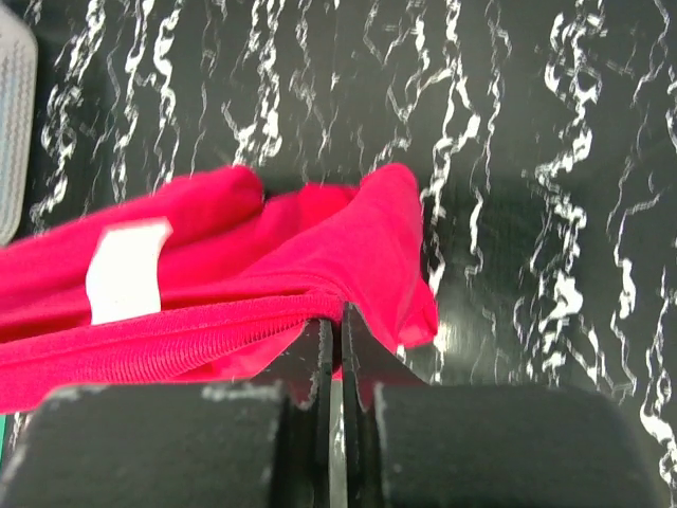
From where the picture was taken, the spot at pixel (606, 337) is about 389 millimeters away.
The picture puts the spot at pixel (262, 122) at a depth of 473 millimeters.
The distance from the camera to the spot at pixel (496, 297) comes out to 411 millimeters.
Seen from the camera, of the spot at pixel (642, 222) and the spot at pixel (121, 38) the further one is the spot at pixel (121, 38).
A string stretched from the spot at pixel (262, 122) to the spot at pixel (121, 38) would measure 230 millimeters.
